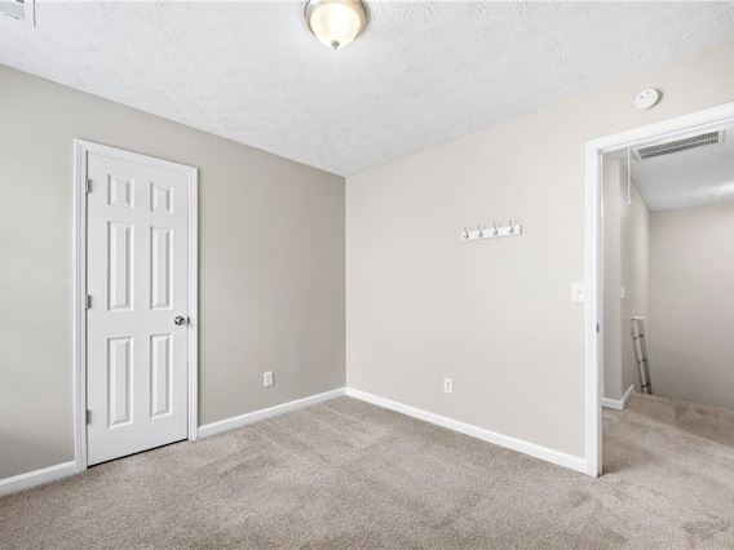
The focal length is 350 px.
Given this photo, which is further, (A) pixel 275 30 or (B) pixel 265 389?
(B) pixel 265 389

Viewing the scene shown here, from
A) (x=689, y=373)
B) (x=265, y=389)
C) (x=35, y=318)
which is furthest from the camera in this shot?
(x=689, y=373)

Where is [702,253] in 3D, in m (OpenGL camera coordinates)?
(4.78, 0.31, -5.27)

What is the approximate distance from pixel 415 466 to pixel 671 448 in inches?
78.4

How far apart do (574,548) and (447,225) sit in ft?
7.50

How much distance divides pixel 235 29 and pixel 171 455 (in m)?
2.75

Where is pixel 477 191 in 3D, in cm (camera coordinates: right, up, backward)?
(91, 69, -298)

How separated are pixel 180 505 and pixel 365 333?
2276mm

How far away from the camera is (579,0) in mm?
1614

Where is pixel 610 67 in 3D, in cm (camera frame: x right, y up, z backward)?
(142, 121, -213)

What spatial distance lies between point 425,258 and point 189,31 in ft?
7.87

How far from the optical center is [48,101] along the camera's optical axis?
2.12 metres

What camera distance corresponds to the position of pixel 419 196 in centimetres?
340

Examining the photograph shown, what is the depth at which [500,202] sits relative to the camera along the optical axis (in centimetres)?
284

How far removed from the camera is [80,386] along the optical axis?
7.23 ft

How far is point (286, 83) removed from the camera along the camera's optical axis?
2197 mm

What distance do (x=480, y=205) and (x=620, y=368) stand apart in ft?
7.83

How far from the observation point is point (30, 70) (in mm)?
2027

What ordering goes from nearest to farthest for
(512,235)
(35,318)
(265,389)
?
1. (35,318)
2. (512,235)
3. (265,389)

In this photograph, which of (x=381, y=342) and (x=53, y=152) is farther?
(x=381, y=342)

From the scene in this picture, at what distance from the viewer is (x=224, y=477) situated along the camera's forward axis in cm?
224

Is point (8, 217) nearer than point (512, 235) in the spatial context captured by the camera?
Yes

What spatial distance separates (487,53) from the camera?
77.3 inches
